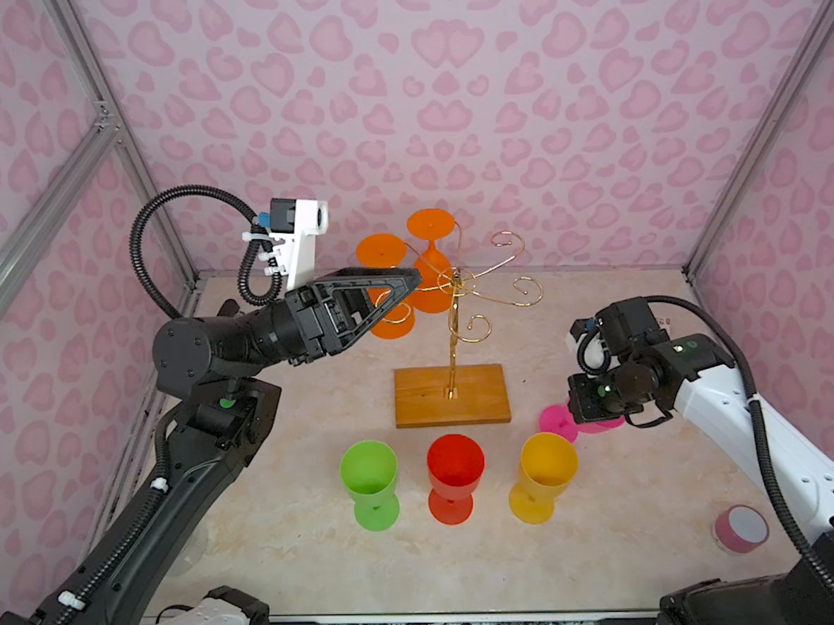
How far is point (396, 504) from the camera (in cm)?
88.5
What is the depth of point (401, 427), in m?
0.974
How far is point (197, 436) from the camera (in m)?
0.489
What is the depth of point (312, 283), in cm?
44.5
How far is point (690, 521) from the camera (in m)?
0.866
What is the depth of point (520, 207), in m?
1.138
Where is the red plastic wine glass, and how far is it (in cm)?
(456, 463), 78.3 cm
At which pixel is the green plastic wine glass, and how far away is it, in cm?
(369, 470), 81.2 cm
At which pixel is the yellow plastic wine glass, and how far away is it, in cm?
(548, 465), 80.9 cm
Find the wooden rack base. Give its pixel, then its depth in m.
(481, 389), 1.004 m
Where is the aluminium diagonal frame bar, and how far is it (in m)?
(97, 132), 0.900 m
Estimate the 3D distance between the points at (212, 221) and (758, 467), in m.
1.073
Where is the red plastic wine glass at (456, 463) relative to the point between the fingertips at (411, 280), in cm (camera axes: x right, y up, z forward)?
6.5, -25.0, 30.0
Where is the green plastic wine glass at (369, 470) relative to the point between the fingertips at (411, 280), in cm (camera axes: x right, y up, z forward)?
-6.7, -26.9, 32.9
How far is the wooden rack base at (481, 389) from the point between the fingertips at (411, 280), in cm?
56.4
